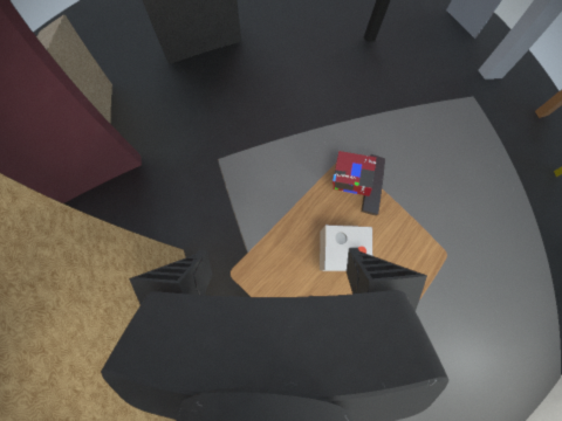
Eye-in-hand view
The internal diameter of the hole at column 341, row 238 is 20mm.
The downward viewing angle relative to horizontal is 75°.
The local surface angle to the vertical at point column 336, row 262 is 90°.
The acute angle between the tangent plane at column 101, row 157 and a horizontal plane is 90°.
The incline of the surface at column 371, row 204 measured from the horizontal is 1°.
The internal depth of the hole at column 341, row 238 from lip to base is 8mm.
